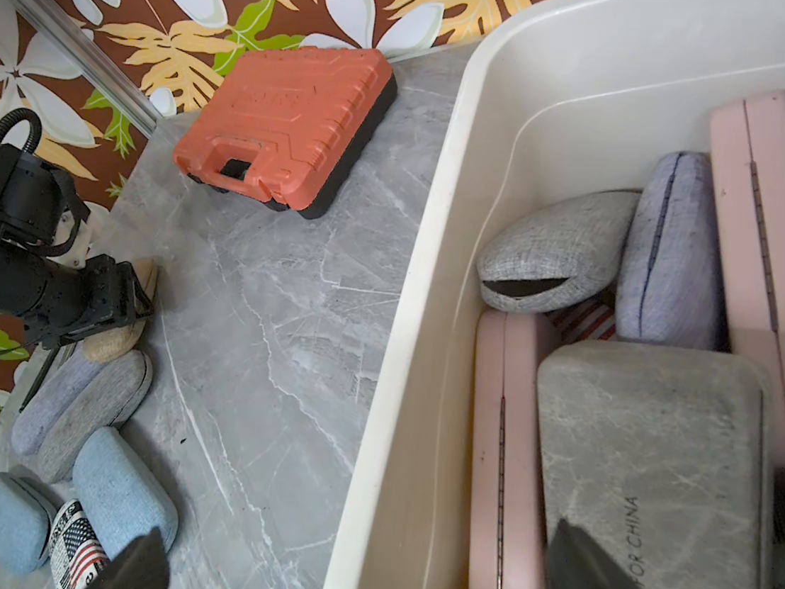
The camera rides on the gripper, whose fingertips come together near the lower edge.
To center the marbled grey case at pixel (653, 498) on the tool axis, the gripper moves 10.7cm right and 4.7cm down.
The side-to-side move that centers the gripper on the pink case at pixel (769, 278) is 16.9cm right.
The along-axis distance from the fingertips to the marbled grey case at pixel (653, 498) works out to 5.7cm.
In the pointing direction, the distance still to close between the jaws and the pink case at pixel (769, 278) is 11.1cm.
